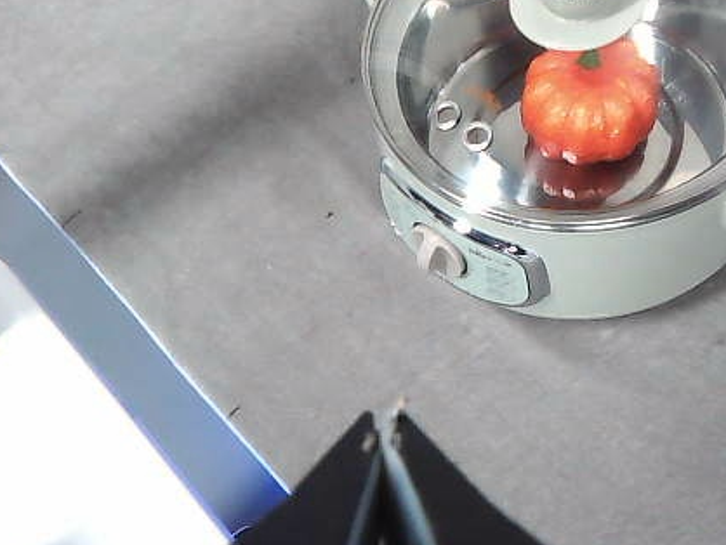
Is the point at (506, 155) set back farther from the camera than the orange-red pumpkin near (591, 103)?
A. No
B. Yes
B. Yes
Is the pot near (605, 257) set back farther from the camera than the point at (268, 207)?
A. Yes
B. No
B. No
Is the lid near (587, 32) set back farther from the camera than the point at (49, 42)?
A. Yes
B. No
B. No
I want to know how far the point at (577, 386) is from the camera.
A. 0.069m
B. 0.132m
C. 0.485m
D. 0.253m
C. 0.485m
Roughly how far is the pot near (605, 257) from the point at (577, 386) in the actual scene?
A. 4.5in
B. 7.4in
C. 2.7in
A. 4.5in
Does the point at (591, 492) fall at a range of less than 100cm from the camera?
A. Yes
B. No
A. Yes
